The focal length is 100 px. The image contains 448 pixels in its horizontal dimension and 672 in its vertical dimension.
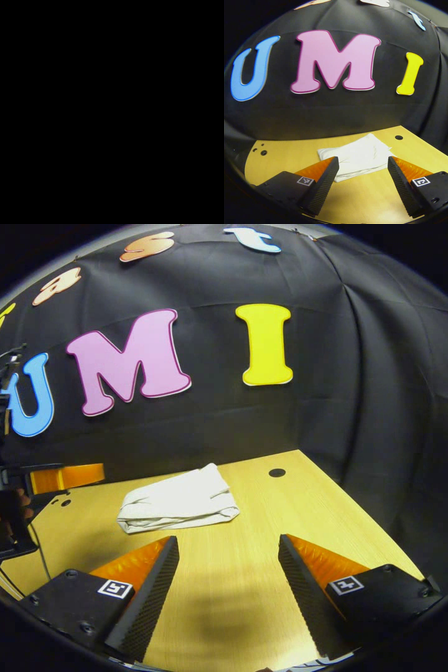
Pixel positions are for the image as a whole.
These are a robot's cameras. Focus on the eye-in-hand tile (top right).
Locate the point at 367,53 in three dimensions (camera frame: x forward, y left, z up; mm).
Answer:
(304, -101, 254)

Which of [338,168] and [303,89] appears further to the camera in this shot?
[303,89]

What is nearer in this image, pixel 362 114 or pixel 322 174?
pixel 322 174

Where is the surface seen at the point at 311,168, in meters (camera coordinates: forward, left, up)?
(0.103, 0.037, -0.077)

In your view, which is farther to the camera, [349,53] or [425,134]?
[425,134]

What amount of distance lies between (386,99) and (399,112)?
0.549ft

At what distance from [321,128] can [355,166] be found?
250mm

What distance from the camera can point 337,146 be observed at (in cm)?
48.9

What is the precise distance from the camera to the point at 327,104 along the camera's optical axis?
1.317 feet

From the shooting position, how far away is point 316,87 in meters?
0.352

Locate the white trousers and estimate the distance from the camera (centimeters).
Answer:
(358, 155), 40.5 centimeters

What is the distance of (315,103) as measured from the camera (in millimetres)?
392

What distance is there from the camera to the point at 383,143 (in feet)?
1.455

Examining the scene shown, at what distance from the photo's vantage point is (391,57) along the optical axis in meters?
0.317

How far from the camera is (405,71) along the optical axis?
0.360m

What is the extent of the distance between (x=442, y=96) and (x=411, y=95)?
0.337 metres

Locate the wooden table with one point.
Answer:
[365,199]

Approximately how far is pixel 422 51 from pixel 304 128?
799mm

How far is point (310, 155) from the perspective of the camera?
0.442m
